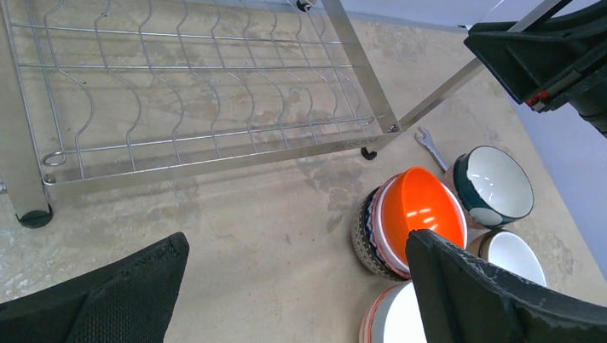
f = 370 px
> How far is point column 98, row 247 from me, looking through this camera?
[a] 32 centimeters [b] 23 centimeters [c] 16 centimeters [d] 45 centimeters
[a]
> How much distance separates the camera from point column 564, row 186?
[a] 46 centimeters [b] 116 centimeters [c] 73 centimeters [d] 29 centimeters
[c]
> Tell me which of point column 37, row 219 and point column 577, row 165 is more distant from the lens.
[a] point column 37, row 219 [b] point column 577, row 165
[b]
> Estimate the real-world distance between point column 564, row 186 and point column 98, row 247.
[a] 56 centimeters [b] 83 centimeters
[b]
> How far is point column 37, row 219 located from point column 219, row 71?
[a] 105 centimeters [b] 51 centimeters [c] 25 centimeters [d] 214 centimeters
[c]
